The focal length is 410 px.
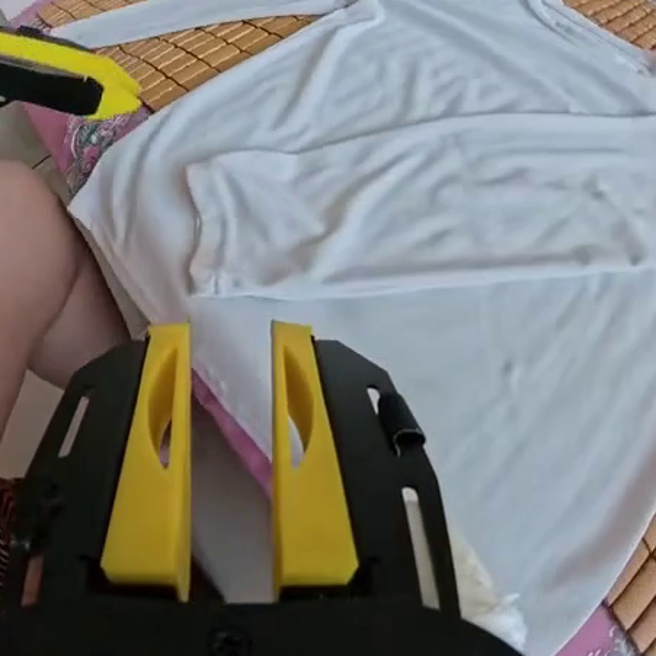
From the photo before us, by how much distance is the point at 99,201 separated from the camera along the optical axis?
0.296 meters

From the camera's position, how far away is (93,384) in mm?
83

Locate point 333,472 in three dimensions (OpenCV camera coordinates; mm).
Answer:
(2, 28, 77)

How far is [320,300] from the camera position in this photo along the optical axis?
25.7cm

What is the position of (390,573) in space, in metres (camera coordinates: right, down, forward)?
(0.012, 0.040, 0.061)

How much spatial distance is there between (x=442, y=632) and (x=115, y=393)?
79 mm

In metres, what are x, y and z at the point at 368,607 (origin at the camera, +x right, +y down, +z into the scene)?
(0.008, 0.039, 0.051)

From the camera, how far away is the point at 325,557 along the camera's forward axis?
0.206ft

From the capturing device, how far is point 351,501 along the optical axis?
0.073 m

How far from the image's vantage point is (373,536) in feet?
0.221

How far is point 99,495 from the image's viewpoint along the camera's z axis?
6.2 centimetres

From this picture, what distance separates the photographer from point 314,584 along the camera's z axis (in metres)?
0.060

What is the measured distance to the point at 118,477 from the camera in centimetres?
6.7
